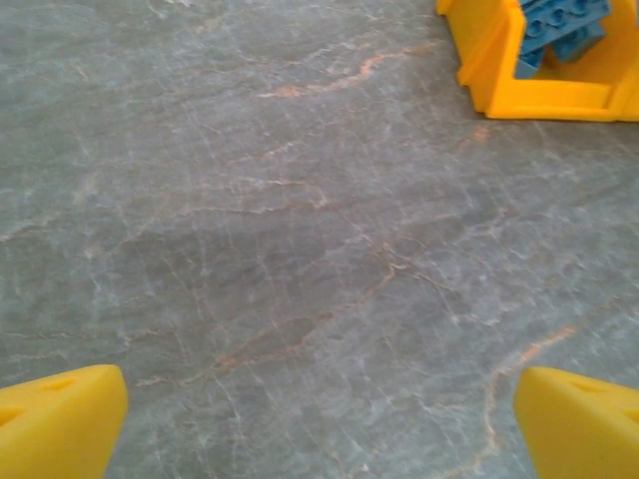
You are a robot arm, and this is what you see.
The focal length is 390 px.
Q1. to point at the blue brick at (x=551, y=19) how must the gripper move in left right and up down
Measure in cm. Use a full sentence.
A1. Aiming the tool tip at the blue brick at (x=551, y=19) without moving forward requires 19.6 centimeters right and 9.7 centimeters up.

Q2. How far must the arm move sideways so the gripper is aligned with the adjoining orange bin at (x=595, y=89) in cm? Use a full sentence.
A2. Laterally, the adjoining orange bin at (x=595, y=89) lies away from the gripper tips by 22.0 centimeters right.

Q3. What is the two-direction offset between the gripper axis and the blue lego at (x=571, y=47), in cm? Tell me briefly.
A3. The gripper should go 21.4 centimeters right and 7.6 centimeters up.

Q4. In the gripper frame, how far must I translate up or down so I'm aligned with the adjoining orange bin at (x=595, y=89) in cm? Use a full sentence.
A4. In the tool frame, the up-or-down offset from the tool line to the adjoining orange bin at (x=595, y=89) is 4.5 centimeters up.

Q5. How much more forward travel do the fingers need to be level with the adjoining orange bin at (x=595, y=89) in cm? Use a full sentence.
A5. The forward offset of the adjoining orange bin at (x=595, y=89) from the gripper's fingertips along the tool axis is 26.8 centimeters.

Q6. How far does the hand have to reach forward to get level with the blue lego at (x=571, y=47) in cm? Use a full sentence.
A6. Only counting the approach direction, the blue lego at (x=571, y=47) is forward of the fingertip plane by 30.6 centimeters.

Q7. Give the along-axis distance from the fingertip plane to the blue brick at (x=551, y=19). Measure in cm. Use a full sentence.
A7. Along where the gripper points, the separation between its tips and the blue brick at (x=551, y=19) is 31.5 centimeters.

